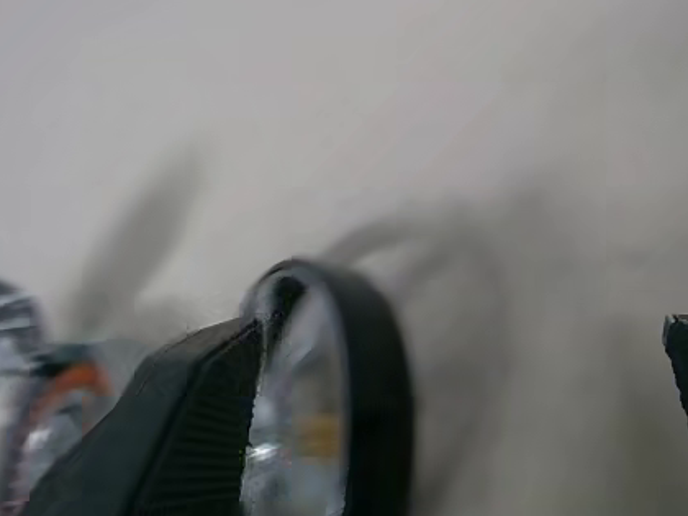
in the picture how much farther away point (x=554, y=390) is than point (x=86, y=451)

64 mm

Compare point (x=184, y=307) with point (x=349, y=464): which one is closer to the camera?

Point (x=349, y=464)

Can you tell how far point (x=164, y=208) is from the camera?

271 mm

What depth would a depth sensor at the camera report for point (x=58, y=397)?

245 mm

Please tell me the depth of point (x=133, y=262) as seen from the camera.

278 mm

